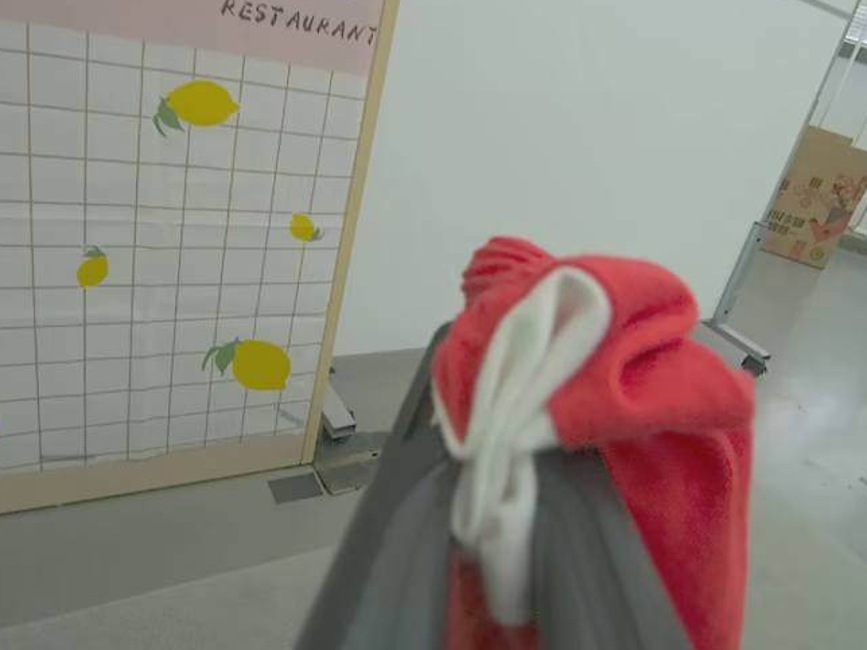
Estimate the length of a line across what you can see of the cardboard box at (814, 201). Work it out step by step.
Actual size: about 55.4 cm
Edges: (787, 256), (847, 137)
Size in pixels = sqrt((847 - 787)^2 + (256 - 137)^2) = 133 px
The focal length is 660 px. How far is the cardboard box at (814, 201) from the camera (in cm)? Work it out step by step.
Distance = focal length * actual size / size in pixels = 660 * 55.4 / 133 = 274.9 cm
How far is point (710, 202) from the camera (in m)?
1.631
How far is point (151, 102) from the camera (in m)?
0.681
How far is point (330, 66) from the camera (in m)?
0.761
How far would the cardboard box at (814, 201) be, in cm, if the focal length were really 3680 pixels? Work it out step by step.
Distance = focal length * actual size / size in pixels = 3680 * 55.4 / 133 = 1532.9 cm
